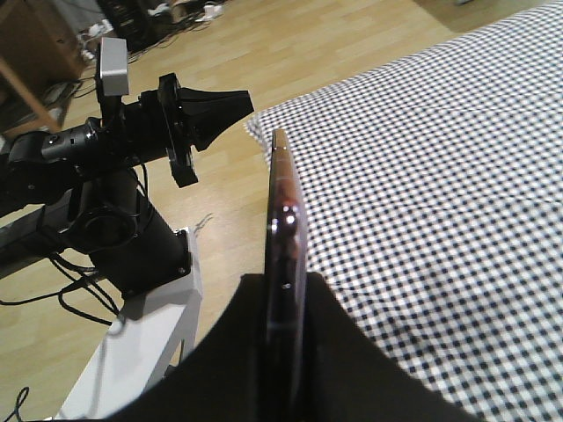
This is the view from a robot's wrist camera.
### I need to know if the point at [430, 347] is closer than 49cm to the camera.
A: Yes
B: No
B

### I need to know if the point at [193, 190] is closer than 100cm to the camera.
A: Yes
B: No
B

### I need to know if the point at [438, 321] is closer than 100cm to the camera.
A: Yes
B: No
A

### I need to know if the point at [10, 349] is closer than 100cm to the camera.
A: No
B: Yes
A

